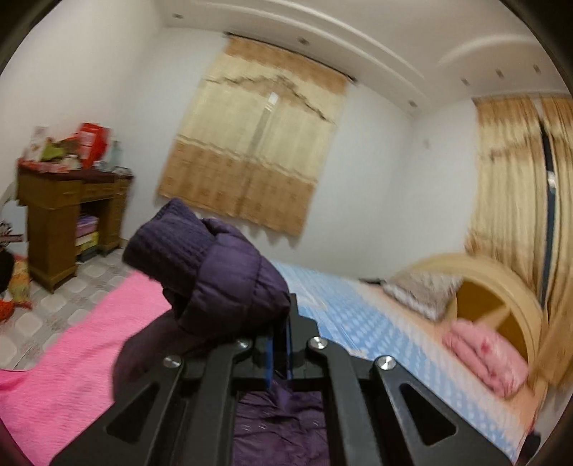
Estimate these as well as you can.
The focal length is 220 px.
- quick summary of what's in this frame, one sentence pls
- A bedroom with a bed, pillows, curtains and a cluttered desk, with a bunched dark purple item close to the camera by the black gripper.
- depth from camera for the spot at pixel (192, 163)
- Its depth is about 6.0 ft.
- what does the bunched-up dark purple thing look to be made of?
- Soft fabric
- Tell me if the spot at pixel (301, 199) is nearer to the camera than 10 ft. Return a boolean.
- True
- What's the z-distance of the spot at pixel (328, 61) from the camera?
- Maybe 5.8 ft.
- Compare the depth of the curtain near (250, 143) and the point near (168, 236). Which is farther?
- Looks like the curtain.
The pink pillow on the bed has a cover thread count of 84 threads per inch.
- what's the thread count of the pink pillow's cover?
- 84 threads per inch
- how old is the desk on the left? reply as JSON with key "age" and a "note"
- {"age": null, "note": "can't tell the desk's age from the photo"}
